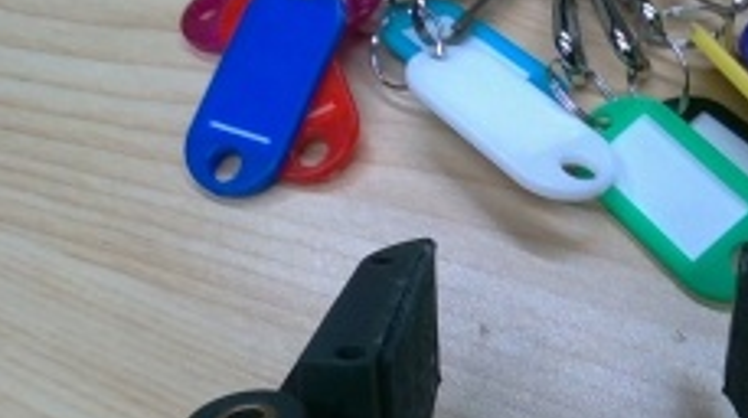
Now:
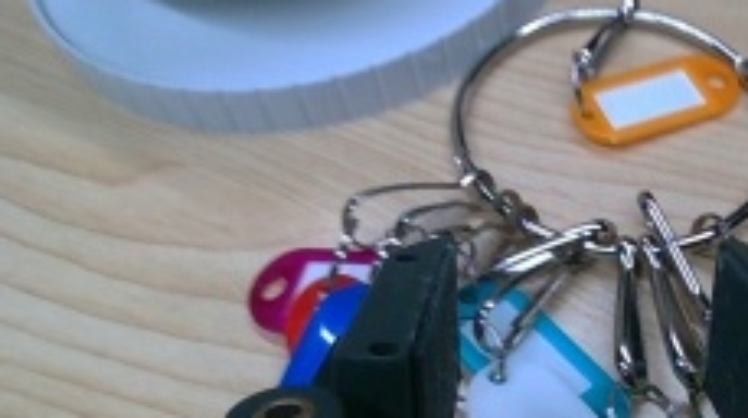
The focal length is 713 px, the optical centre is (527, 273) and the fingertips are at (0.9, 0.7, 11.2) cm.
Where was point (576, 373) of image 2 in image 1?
[519, 68]
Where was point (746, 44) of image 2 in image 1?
out of view
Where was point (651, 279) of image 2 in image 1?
out of view
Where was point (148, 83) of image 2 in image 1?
out of view
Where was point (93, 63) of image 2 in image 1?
out of view
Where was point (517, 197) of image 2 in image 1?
out of view
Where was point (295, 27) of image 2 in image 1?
out of view
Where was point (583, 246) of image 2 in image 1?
out of view
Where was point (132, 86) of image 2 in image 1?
out of view
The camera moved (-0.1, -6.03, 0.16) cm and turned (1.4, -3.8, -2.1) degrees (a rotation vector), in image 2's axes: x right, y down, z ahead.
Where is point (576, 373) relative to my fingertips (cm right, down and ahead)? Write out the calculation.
In image 1: (519, 68)
Lens distortion: small
Without the rotation = (519, 68) rotated by (-1.4, 3.8, 2.1) degrees = (573, 87)
Disparity in y = 87 - 373 = -286 px
Pixels from centre = 87 - 273 = -186 px
Depth = (focal length * move down - pixels from centre * move ahead) / disparity = (713 * (-6.03) - (-186) * 0.16) / (-286) = (-4299.39 - (-29.76)) / (-286) = -4269.63 / (-286) = 14.9 cm
Right of the camera = (x - centre x) * depth / focal length = (576 - 527) * 14.9 / 713 = 1.0 cm
Down from the camera = (y - centre y) * depth / focal length = (373 - 273) * 14.9 / 713 = 2.1 cm
Offset = (right, down, depth) - fingertips = (1.0, 2.1, 14.9) - (0.9, 0.7, 11.2) = (0.1, 1.4, 3.7) cm
Between the fingers? no
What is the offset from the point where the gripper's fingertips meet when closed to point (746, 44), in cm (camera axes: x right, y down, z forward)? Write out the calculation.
In image 1: out of view, so can't triangulate
Estimated depth ≈ 20.3 cm
Right of the camera = (x - centre x) * depth / focal length = (746 - 527) * 20.3 / 713 = 6.2 cm
Down from the camera = (y - centre y) * depth / focal length = (44 - 273) * 20.3 / 713 = -6.5 cm
Offset = (right, down, depth) - fingertips = (6.2, -6.5, 20.3) - (0.9, 0.7, 11.2) = (5.3, -7.2, 9.1) cm
Between the fingers? no
